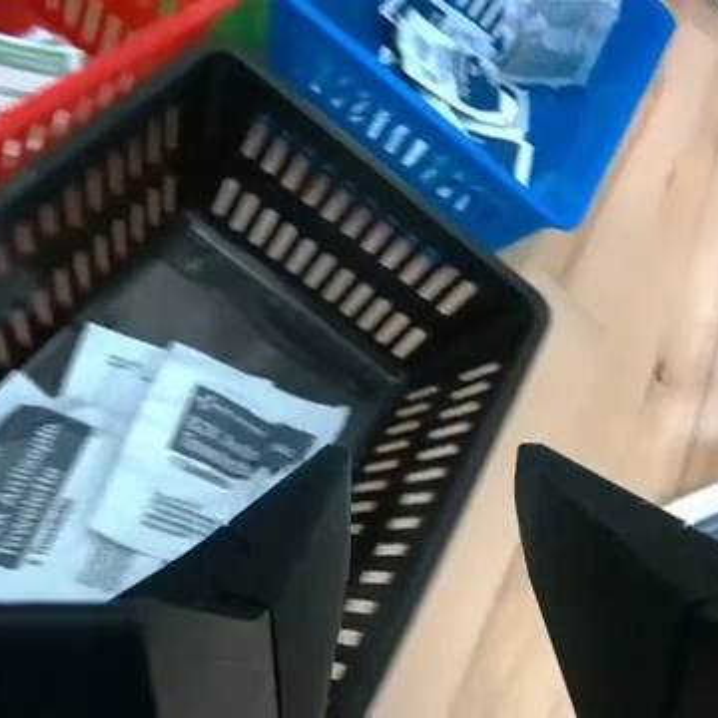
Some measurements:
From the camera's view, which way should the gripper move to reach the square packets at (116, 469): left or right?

Left

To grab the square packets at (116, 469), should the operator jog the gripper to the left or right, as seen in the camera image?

Left

